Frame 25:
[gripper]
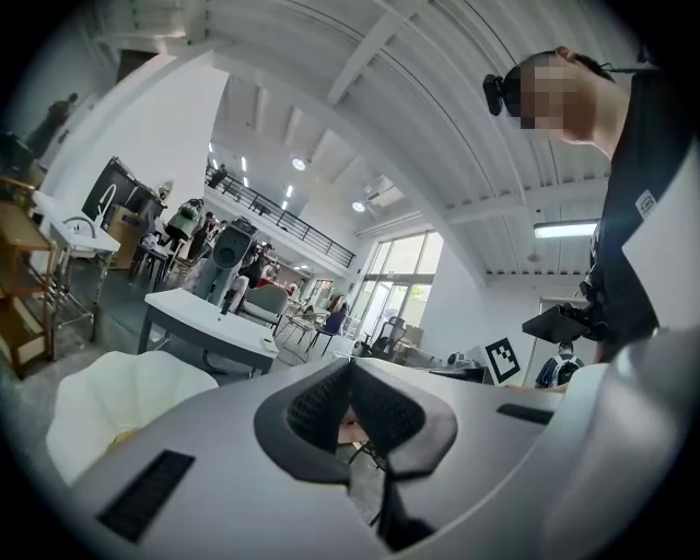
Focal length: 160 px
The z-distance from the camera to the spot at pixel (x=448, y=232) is 2.47m.
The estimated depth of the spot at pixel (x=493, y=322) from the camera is 2.94m.
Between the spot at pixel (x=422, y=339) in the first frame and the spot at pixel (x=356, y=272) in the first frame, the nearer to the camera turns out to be the spot at pixel (x=422, y=339) in the first frame.
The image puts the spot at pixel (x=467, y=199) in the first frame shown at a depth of 2.00m.
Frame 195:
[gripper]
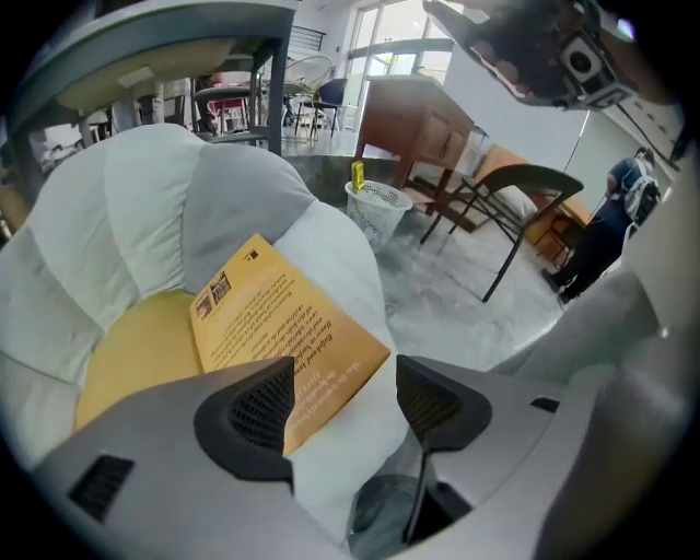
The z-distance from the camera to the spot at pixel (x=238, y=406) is 0.04m.
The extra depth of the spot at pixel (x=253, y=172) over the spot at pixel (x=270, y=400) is 0.18m.
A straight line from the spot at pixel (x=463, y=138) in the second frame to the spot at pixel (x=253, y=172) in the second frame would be 1.27m long.
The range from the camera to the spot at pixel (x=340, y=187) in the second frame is 1.04m.
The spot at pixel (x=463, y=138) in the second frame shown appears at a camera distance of 0.76m.
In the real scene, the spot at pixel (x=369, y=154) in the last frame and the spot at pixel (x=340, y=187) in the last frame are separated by 0.33m, point to point.
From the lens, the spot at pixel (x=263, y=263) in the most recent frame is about 0.20m away.
